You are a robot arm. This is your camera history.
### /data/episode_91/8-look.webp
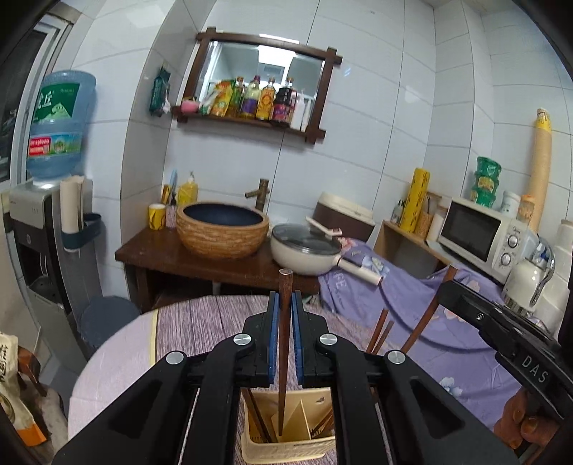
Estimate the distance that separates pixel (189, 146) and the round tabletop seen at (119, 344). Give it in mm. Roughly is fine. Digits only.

959

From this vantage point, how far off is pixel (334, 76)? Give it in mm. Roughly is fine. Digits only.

916

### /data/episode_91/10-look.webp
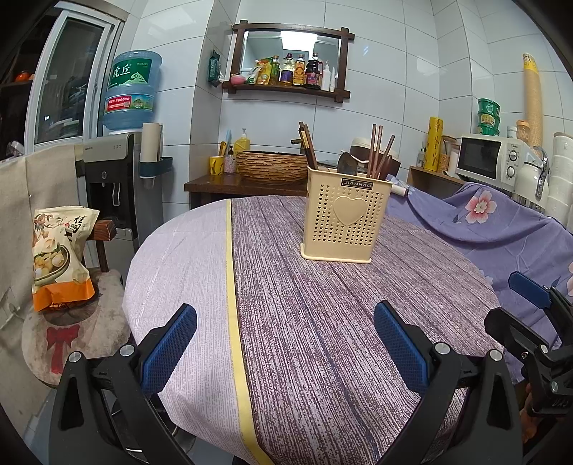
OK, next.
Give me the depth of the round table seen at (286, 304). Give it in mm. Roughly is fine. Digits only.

272

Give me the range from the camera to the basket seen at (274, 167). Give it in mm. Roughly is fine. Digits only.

917

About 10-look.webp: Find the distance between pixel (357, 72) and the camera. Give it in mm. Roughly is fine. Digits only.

1045

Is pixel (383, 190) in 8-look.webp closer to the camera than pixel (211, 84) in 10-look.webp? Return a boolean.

false

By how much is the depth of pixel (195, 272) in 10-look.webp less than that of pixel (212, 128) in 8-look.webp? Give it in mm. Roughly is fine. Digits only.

643

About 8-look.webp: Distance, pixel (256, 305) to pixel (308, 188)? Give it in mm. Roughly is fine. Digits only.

736

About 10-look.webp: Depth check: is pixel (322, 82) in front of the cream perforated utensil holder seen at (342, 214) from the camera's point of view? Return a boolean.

false

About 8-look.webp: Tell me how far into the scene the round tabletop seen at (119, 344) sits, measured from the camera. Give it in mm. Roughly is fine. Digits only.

324

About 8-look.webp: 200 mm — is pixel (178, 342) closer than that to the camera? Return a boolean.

false

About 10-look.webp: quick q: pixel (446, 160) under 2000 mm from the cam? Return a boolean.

true

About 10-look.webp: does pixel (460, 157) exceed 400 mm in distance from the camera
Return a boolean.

true

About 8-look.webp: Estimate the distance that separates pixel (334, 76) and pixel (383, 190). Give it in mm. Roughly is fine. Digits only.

719

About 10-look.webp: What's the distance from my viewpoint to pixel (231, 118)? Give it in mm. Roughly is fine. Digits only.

1204

